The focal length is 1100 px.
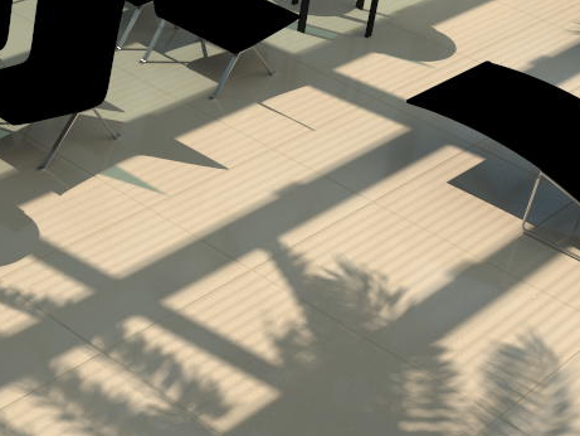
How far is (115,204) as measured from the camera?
6671 mm

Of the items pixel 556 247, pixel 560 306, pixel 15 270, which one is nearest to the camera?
pixel 15 270

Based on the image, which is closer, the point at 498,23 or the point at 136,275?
the point at 136,275

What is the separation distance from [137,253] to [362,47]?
3366 millimetres

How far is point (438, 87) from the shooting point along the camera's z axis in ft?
24.5

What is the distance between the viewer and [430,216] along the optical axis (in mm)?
7031

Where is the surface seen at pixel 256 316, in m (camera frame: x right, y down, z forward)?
(-0.18, 0.51, 5.91)

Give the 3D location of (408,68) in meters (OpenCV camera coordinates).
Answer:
(0.85, -1.04, 8.78)

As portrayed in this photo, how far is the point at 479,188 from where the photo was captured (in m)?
7.40

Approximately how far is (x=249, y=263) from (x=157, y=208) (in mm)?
735

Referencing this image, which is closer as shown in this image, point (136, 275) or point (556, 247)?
point (136, 275)

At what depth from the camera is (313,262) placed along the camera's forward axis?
6.43m

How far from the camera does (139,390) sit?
527 cm

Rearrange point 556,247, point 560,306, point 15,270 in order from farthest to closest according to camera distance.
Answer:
point 556,247, point 560,306, point 15,270

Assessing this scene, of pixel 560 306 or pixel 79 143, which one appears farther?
pixel 79 143

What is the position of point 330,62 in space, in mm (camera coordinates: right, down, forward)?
(278, -1085, 8701)

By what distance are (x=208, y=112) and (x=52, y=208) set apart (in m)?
1.62

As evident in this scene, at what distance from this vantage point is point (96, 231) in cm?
641

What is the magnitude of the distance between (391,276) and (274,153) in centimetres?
143

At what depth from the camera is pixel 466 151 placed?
307 inches

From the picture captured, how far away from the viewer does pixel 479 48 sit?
364 inches

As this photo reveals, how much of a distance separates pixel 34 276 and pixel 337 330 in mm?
1652

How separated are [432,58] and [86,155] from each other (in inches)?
121
